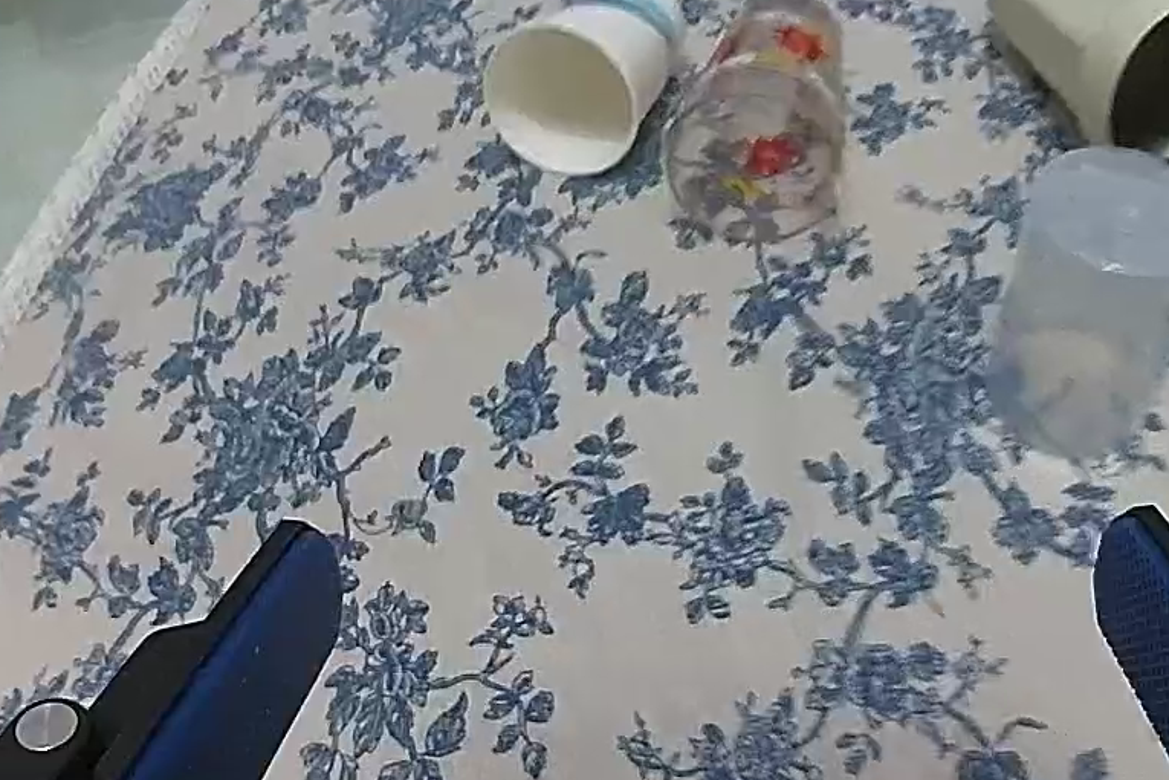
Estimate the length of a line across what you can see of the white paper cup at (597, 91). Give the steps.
Physical span ~ 6.5 cm
Endpoints: (558, 12), (628, 152)
Span in pixels = sqrt((628 - 558)**2 + (152 - 12)**2) = 157 px
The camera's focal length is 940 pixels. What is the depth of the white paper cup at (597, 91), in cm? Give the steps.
Distance from the camera = focal length * physical span / span in pixels = 940 * 6.5 / 157 = 38.9 cm
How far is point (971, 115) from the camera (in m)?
0.42
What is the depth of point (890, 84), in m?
0.44
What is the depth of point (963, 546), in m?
0.26
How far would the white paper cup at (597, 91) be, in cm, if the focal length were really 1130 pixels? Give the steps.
Distance from the camera = focal length * physical span / span in pixels = 1130 * 6.5 / 157 = 46.8 cm
